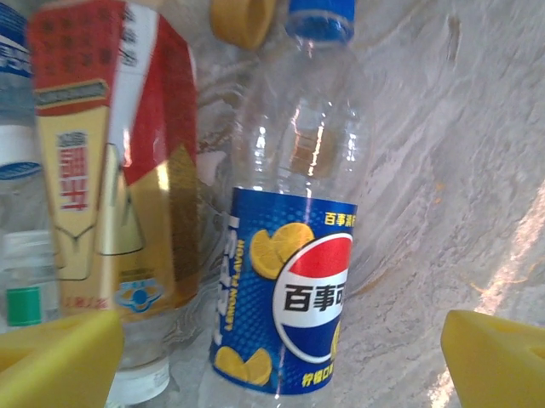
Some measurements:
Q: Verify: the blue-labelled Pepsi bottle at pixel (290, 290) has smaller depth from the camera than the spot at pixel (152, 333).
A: Yes
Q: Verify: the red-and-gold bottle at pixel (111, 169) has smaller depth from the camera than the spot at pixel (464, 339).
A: No
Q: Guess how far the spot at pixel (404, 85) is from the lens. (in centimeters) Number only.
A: 17.4
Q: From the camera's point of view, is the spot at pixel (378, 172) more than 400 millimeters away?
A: No
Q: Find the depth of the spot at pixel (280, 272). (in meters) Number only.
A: 0.119
